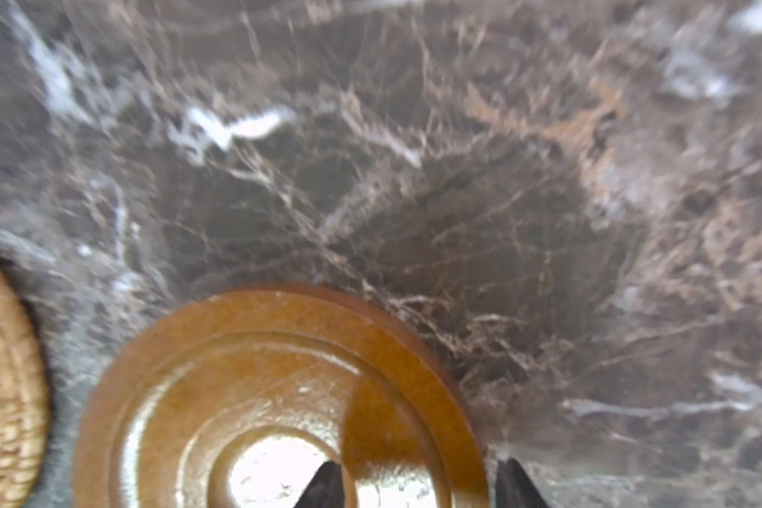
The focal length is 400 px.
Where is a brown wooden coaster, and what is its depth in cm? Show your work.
Pixel: (281, 378)
Edges: (77, 446), (478, 446)
Size in pixels = 478 - 77 = 401 px
True size ≈ 10.1 cm
Depth = focal length * true size / size in pixels = 400 * 10.1 / 401 = 10.1 cm
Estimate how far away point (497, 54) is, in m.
0.095
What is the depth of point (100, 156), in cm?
10.4
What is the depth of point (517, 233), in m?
0.100
